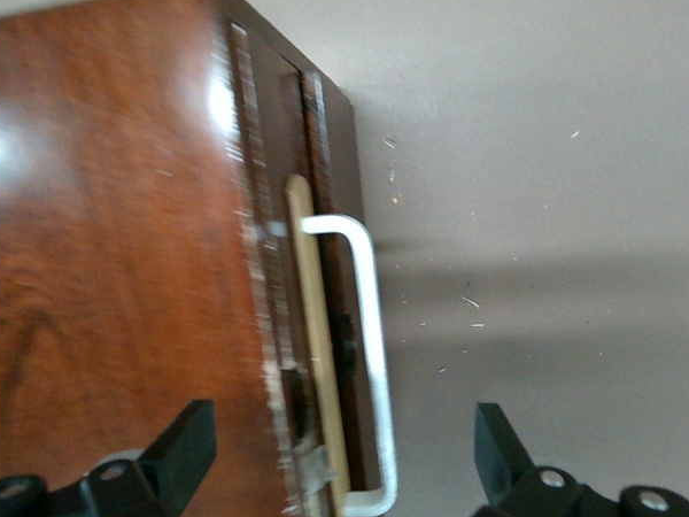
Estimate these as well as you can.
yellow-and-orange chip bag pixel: not in this picture
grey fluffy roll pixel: grey fluffy roll not found
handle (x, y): [376, 365]
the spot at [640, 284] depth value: 0.338 metres
